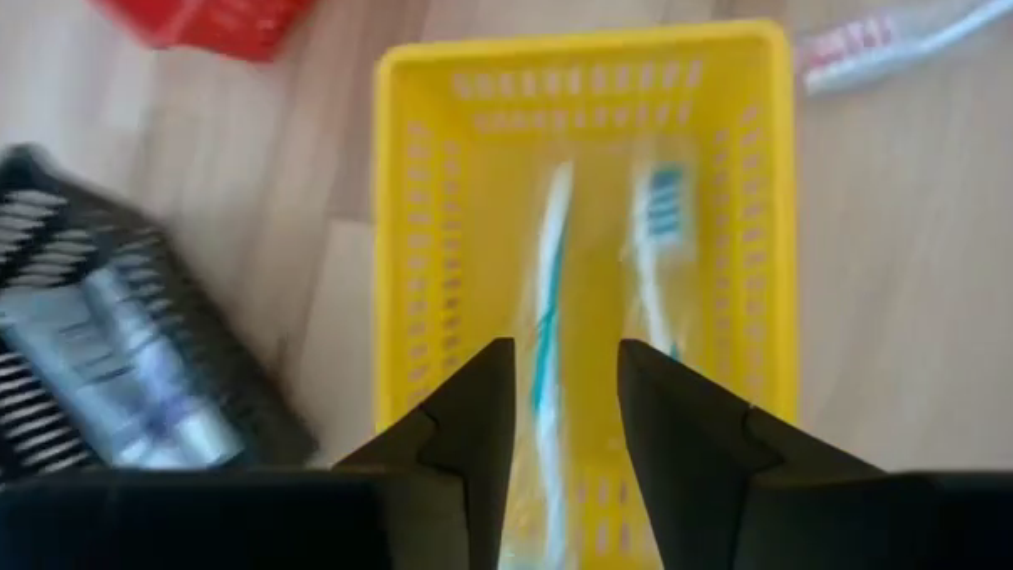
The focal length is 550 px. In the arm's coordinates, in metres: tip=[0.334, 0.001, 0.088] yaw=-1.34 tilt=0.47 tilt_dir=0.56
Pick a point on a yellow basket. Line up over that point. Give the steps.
Yellow basket: pixel (487, 103)
Where the gripper would land: (588, 349)
Offset right in the picture ≈ -0.030 m
Offset up in the picture ≈ 0.081 m
Picture right, in the arm's axes = (cos(yaw), sin(yaw)) = (cos(-1.34), sin(-1.34)) = (0.229, -0.973)
Picture up, in the arm's axes = (-sin(yaw), cos(yaw)) = (0.973, 0.229)
Move = offset right × picture right + offset up × picture up = -0.030 × (0.229, -0.973) + 0.081 × (0.973, 0.229) = (0.072, 0.048) m
New position = tip + move = (0.334, 0.001) + (0.072, 0.048) = (0.406, 0.049) m
Distance to move = √(0.072² + 0.048²) = 0.087 m
Already lined up (within 0.02 m)? 0.087 ≥ 0.02, so no
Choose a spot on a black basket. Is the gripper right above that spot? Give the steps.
Black basket: pixel (57, 212)
Where the gripper would land: (588, 349)
Offset right in the picture ≈ -0.190 m
Offset up in the picture ≈ 0.051 m
Picture right, in the arm's axes = (cos(yaw), sin(yaw)) = (cos(-1.34), sin(-1.34)) = (0.229, -0.973)
Picture up, in the arm's axes = (-sin(yaw), cos(yaw)) = (0.973, 0.229)
Move = offset right × picture right + offset up × picture up = -0.190 × (0.229, -0.973) + 0.051 × (0.973, 0.229) = (0.006, 0.197) m
New position = tip + move = (0.334, 0.001) + (0.006, 0.197) = (0.340, 0.198) m
Distance to move = √(0.006² + 0.197²) = 0.197 m
Lined up (within 0.02 m)? 0.197 ≥ 0.02, so no
